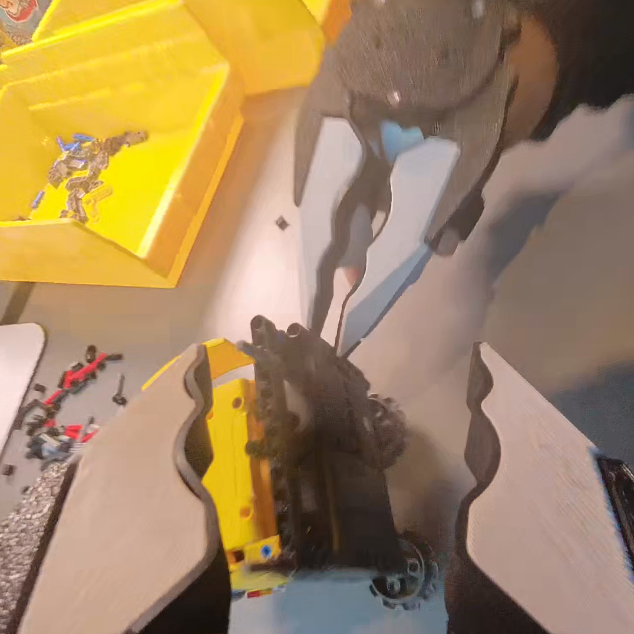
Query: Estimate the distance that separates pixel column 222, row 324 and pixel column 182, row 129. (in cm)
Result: 25.6
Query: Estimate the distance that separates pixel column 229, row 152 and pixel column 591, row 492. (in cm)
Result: 45.8
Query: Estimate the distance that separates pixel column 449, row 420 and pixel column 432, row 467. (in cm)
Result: 3.0
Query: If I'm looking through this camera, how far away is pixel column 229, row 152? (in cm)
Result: 47.9
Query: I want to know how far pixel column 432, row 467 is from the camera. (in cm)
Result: 25.7
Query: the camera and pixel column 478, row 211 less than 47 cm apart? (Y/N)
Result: Y
